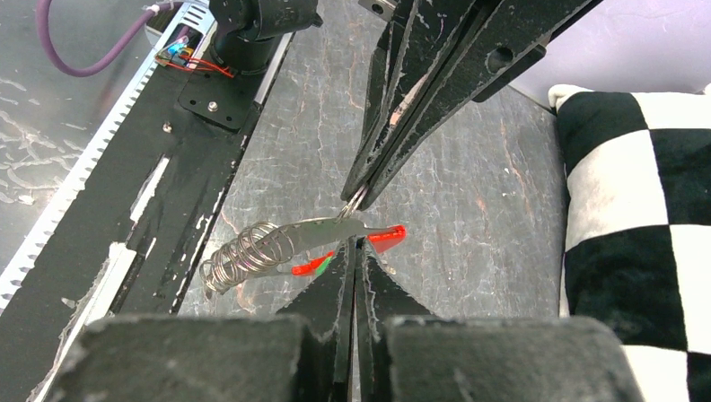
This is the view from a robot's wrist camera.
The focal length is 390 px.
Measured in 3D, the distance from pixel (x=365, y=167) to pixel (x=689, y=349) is 474 millimeters.
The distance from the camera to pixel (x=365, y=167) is 155 millimeters.
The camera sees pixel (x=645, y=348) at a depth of 432 millimeters.
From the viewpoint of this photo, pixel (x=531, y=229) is 596 millimeters away.
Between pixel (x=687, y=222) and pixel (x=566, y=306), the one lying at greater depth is pixel (x=566, y=306).
